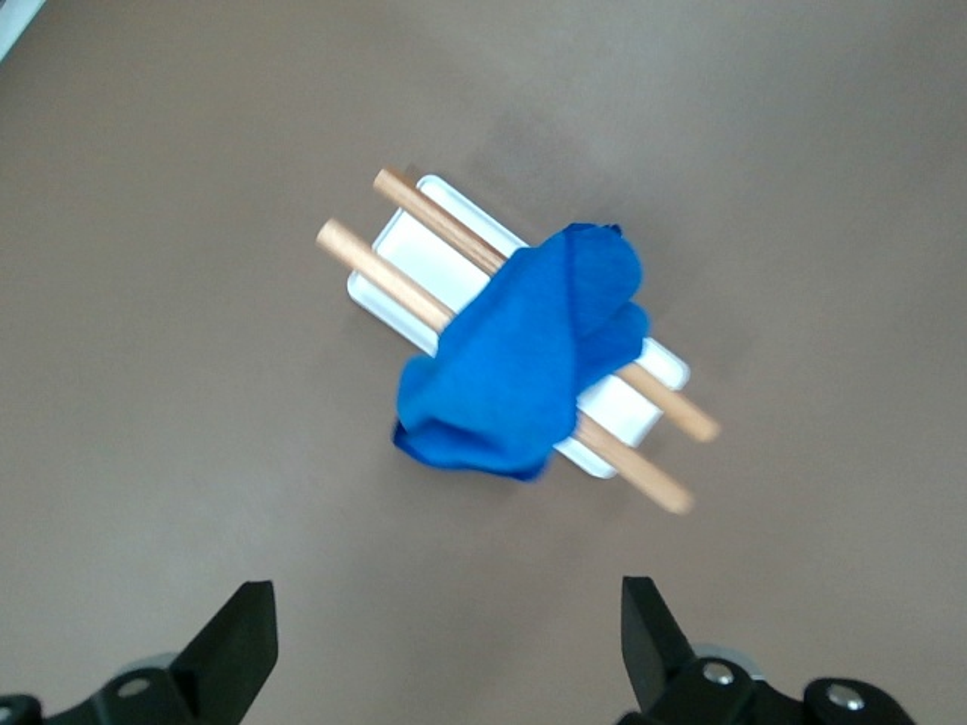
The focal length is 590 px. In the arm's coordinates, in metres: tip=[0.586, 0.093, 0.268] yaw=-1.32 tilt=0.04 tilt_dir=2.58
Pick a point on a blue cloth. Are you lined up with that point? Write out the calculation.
Blue cloth: pixel (488, 407)
Spot straight below the gripper: (477, 448)
Error right in the image ≈ 0.007 m
Error up in the image ≈ 0.027 m
Image right, in the arm's axes = (cos(yaw), sin(yaw)) = (cos(-1.32), sin(-1.32)) = (0.248, -0.969)
Image up, in the arm's axes = (-sin(yaw), cos(yaw)) = (0.969, 0.248)
Move = error right × image right + error up × image up = 0.007 × (0.248, -0.969) + 0.027 × (0.969, 0.248) = (0.028, 0.000) m
Goal = tip + move = (0.586, 0.093) + (0.028, 0.000) = (0.614, 0.093) m
Length of the move = √(0.028² + 0.000²) = 0.028 m
Lined up (within 0.02 m)? 0.028 ≥ 0.02, so no
